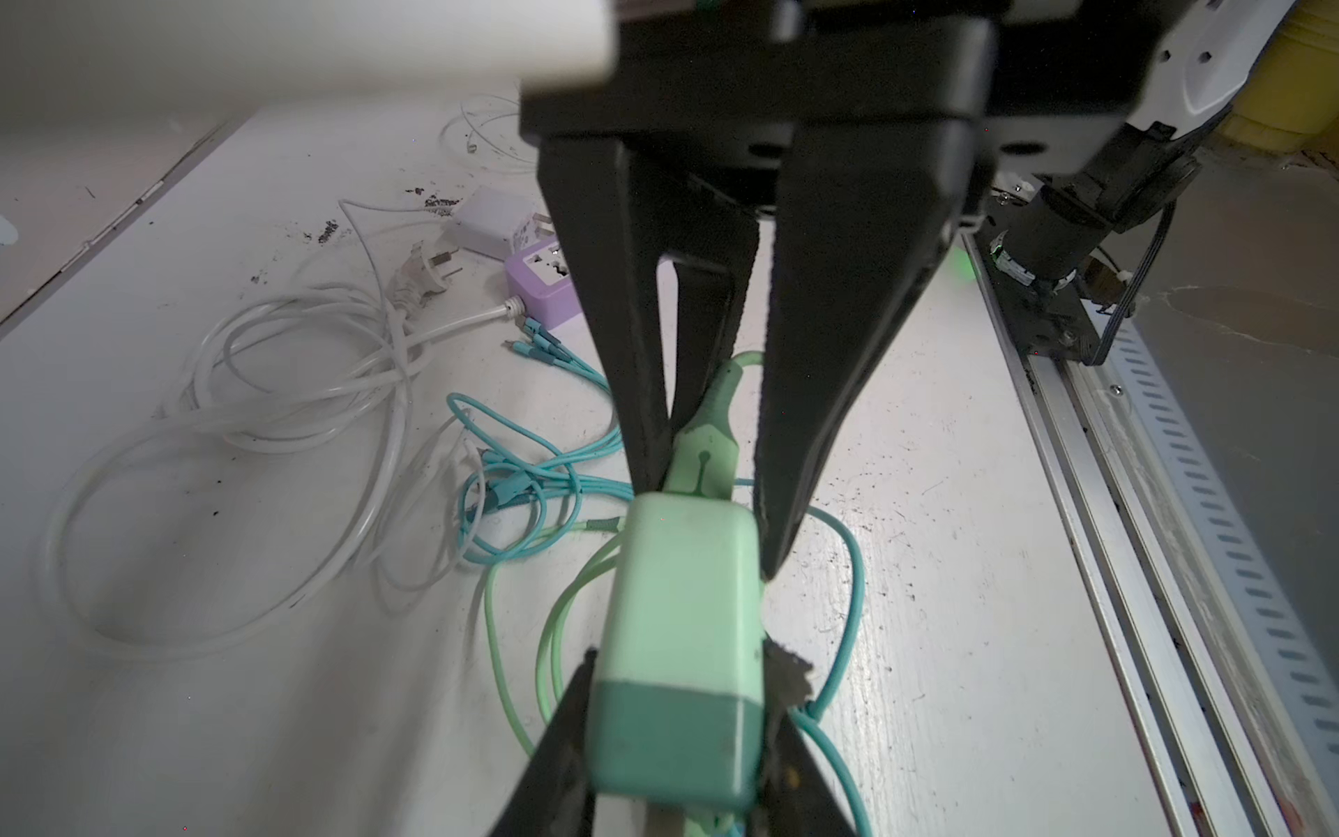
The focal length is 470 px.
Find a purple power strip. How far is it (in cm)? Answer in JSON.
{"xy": [537, 268], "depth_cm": 34.1}
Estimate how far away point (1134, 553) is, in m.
0.303
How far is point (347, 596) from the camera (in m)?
0.247
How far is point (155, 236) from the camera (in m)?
0.363
